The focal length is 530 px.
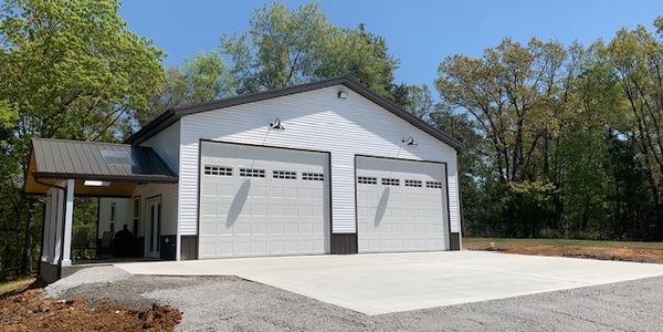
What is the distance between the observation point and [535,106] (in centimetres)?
3694

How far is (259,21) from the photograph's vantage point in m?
38.8

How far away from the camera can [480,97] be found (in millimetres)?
38375

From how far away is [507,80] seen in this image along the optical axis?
37.0 meters

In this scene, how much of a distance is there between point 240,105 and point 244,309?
965 cm

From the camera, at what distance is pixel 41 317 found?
7375mm

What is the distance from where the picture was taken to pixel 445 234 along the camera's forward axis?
62.8 feet

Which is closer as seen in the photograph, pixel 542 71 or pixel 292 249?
pixel 292 249

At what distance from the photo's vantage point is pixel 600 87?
35719 mm

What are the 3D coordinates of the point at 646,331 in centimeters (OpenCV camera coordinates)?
(355, 186, 602)

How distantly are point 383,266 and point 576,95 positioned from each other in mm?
30550

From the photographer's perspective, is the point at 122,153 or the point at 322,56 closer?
the point at 122,153

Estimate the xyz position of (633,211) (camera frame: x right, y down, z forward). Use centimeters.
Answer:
(2183, 331, 3859)

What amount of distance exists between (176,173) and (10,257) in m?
18.0

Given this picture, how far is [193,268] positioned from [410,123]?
1001 centimetres

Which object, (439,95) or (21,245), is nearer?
(21,245)

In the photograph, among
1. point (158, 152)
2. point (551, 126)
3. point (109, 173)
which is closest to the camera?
point (109, 173)

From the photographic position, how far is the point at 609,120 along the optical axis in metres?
37.2

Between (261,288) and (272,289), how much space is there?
24 cm

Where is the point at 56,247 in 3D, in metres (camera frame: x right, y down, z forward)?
(-6.28, 1.86, 12.22)

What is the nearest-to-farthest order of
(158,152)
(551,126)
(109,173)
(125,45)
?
(109,173)
(158,152)
(125,45)
(551,126)

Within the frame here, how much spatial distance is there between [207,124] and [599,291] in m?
10.5

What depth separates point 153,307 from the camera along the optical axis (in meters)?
6.95
